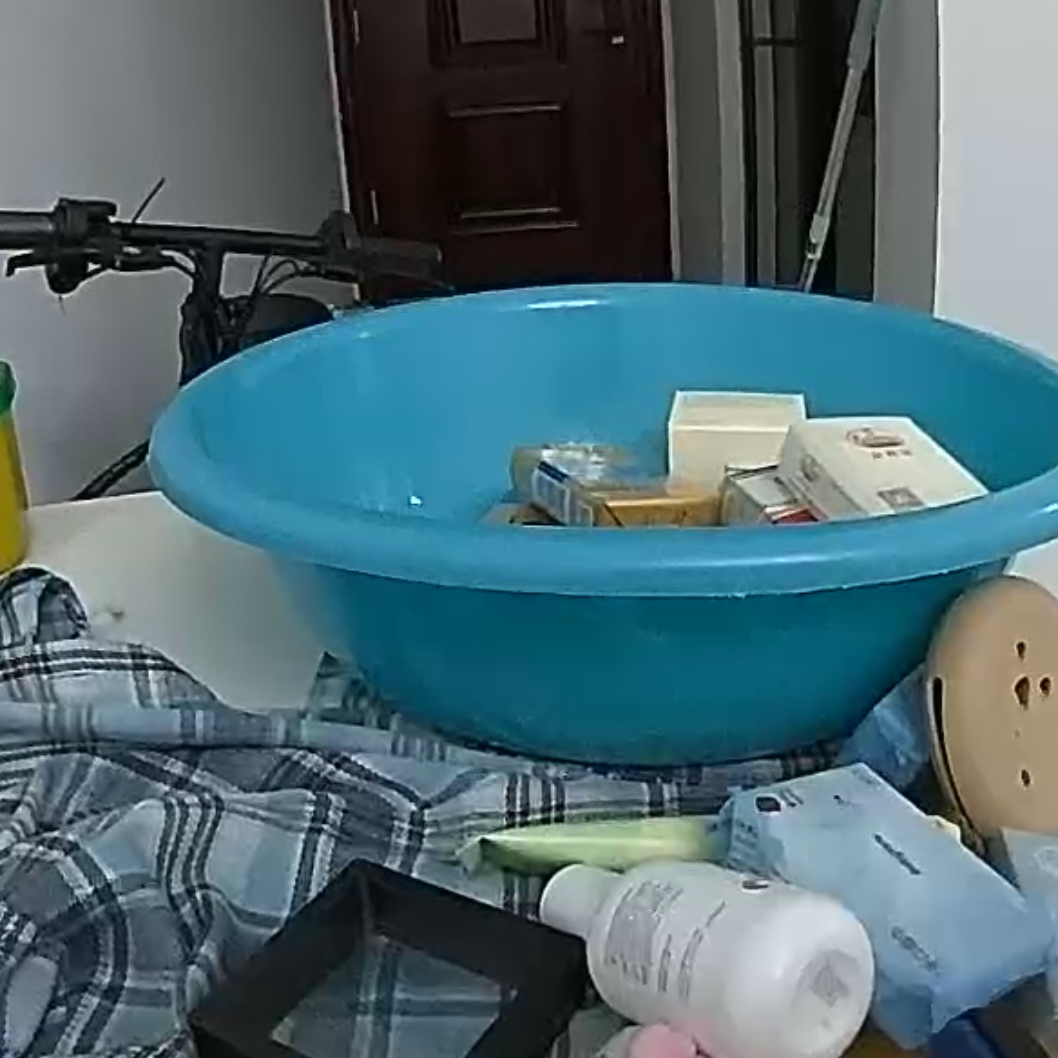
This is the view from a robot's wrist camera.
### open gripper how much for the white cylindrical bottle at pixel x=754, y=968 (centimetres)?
3.4 centimetres.

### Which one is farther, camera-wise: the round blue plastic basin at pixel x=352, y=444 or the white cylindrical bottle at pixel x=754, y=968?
The round blue plastic basin.

